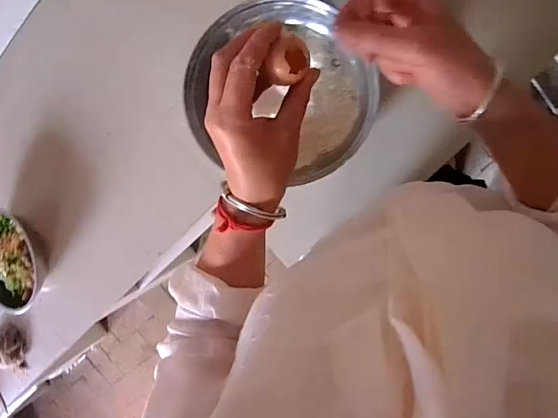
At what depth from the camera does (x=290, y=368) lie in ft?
0.743

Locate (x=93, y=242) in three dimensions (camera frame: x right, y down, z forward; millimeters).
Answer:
(-369, 68, 761)

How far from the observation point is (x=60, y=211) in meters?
0.769

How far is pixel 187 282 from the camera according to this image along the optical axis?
1.216 ft

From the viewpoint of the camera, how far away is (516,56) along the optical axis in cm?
55.2

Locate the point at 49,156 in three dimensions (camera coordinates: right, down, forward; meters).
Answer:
(-0.475, -0.107, 0.753)

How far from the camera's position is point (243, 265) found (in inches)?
14.21

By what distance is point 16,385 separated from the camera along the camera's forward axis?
0.851 meters

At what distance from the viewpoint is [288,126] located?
0.311 m

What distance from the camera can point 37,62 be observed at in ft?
2.365

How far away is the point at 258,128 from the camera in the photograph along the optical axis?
30.0cm
